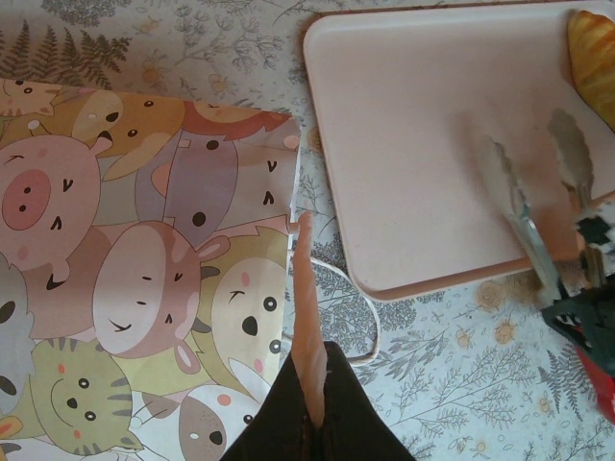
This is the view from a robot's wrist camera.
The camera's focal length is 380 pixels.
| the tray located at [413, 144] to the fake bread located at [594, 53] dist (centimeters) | 22 |
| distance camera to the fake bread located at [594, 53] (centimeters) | 38 |
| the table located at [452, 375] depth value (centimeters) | 35 |
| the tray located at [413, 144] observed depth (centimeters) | 36 |
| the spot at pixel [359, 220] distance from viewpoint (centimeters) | 34 |
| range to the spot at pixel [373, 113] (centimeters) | 36 |
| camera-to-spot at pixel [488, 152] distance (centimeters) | 37 |
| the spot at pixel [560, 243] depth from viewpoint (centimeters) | 38 |
